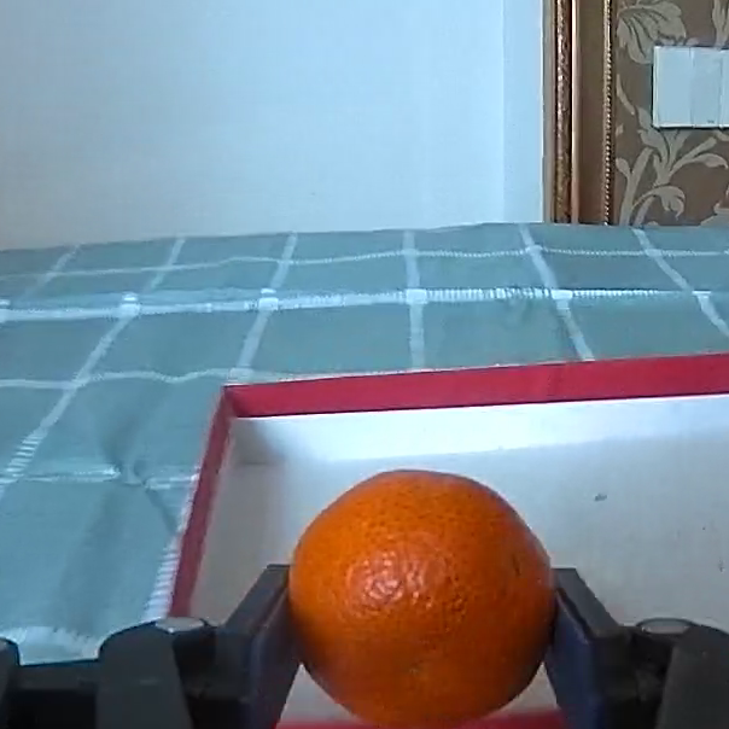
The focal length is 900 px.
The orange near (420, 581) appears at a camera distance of 123 mm.
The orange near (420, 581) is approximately 40 mm in width.
